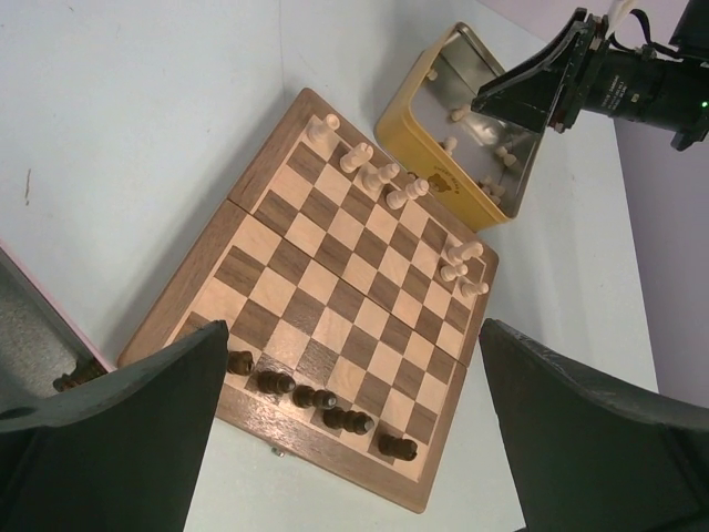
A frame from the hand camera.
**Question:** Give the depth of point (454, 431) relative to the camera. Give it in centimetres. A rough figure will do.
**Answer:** 45 centimetres

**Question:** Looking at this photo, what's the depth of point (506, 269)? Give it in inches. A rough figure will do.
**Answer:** 21 inches

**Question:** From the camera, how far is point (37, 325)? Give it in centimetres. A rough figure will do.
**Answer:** 27 centimetres

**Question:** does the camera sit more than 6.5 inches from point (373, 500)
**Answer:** Yes

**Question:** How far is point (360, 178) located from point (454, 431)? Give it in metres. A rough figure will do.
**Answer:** 0.28 metres

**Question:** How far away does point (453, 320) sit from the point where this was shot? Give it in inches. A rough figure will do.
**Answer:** 17 inches

